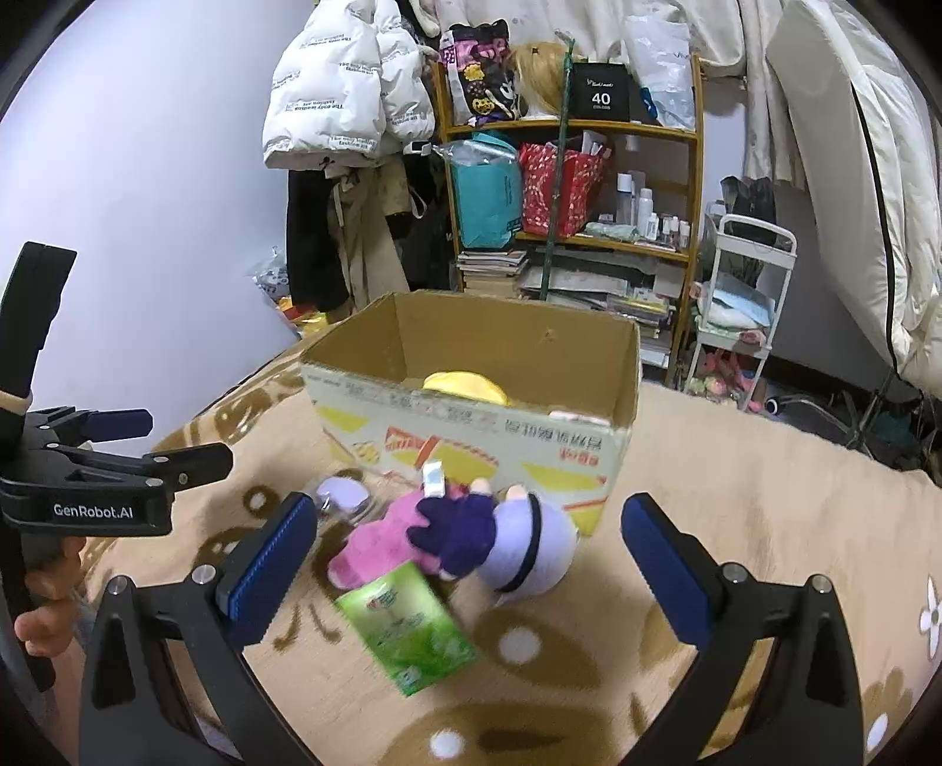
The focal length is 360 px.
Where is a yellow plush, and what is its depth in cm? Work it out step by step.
Position in the image: (465, 383)
Endpoints: (427, 376), (506, 393)
Span in pixels = √((506 − 427)² + (393 − 376)²) = 81 px
Actual span ≈ 7.5 cm
Depth = focal length × actual span / span in pixels = 360 × 7.5 / 81 = 33.3 cm
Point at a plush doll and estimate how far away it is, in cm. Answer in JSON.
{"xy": [518, 548], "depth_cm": 19.7}
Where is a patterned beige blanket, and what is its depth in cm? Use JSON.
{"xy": [766, 531], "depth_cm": 21.6}
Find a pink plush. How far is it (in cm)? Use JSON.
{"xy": [377, 542], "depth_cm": 21.8}
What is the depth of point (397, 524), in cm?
23.2
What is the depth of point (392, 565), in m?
0.211
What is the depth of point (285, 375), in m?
0.455
